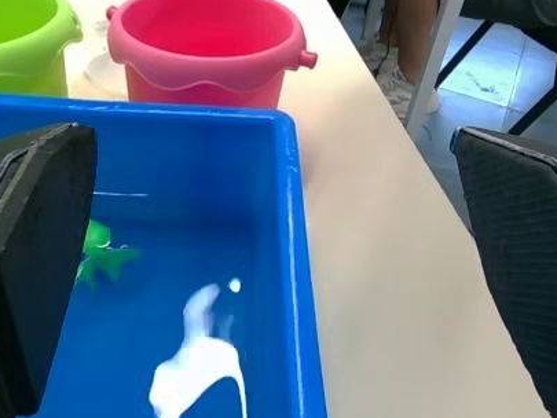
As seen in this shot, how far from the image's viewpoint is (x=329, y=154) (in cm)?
38.3

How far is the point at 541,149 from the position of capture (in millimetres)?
80

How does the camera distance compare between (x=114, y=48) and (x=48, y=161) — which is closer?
(x=48, y=161)

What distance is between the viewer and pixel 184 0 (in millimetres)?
348

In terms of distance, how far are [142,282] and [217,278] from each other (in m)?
0.037

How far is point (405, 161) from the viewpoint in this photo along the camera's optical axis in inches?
15.24

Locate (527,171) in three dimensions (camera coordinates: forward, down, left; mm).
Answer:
(78, -6, -35)

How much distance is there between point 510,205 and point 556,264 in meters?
0.013

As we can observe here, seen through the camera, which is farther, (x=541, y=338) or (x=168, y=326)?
(x=168, y=326)

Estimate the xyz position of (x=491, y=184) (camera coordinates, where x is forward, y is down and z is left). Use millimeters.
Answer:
(89, -4, -34)

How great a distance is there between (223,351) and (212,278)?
42mm

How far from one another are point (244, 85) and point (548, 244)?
0.230 metres

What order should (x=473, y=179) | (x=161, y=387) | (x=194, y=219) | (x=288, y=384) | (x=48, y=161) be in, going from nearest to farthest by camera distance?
(x=48, y=161) → (x=473, y=179) → (x=288, y=384) → (x=161, y=387) → (x=194, y=219)

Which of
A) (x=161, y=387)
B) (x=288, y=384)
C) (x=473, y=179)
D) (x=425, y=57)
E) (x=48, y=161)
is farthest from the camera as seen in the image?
(x=425, y=57)

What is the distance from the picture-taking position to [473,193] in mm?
95

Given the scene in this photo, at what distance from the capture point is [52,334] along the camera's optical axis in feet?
0.242

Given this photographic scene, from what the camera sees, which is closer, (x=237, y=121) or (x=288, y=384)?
(x=288, y=384)

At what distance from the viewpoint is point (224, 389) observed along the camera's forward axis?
0.226m

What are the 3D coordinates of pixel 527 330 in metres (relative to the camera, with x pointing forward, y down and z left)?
(0.081, 0.017, -0.035)

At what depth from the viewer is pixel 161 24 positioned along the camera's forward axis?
347 mm

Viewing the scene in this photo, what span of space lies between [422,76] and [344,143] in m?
1.126

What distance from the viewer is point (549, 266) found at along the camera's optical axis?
74mm

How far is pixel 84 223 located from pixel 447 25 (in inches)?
54.45
